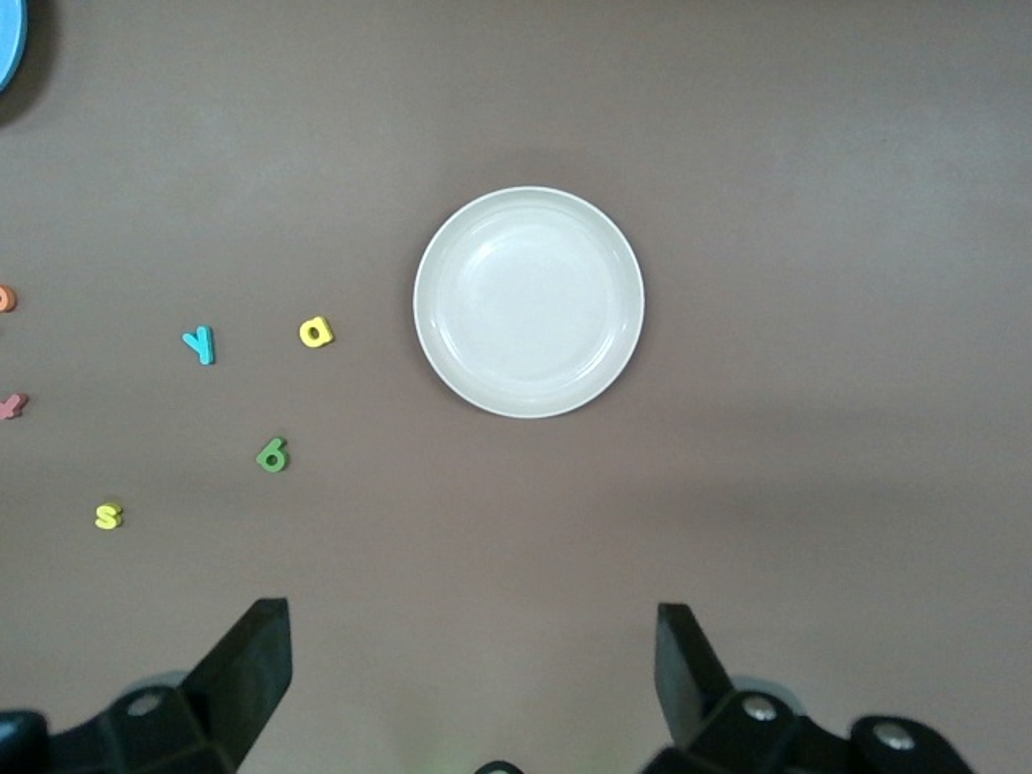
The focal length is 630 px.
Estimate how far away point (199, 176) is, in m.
0.544
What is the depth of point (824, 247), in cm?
54.6
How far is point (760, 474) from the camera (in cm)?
58.7
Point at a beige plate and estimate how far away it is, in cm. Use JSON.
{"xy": [531, 303], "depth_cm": 55.7}
